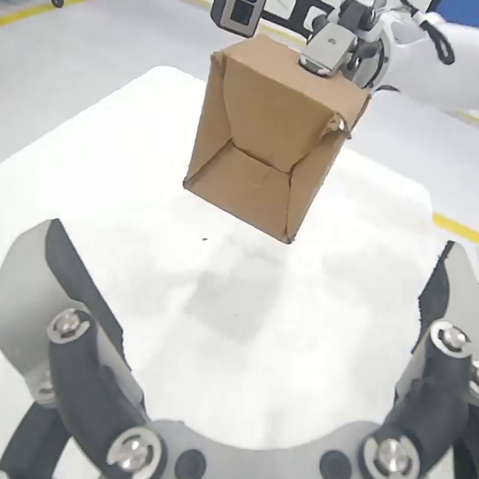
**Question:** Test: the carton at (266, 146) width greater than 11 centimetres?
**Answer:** No.

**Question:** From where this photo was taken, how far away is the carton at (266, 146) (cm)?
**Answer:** Its depth is about 18.4 centimetres.

